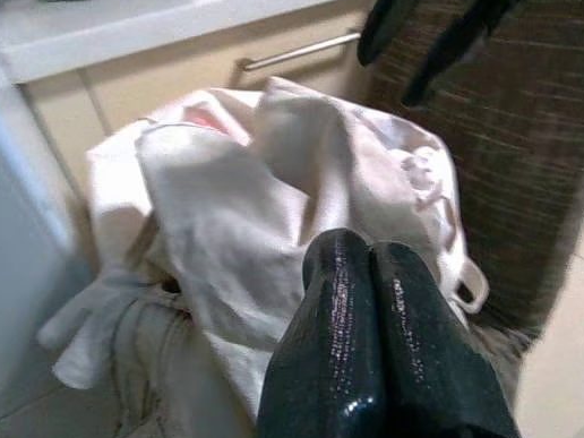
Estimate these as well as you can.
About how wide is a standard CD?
A standard CD is about 12 centimetres across.

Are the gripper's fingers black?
Yes, the gripper's fingers are black.

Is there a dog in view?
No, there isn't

For this image, determine the depth of the spot at pixel x=240, y=206.
270 millimeters

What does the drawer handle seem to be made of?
Shiny metal

Roughly how much farther back than the spot at pixel x=60, y=248 is the spot at pixel x=551, y=262?
134 millimeters

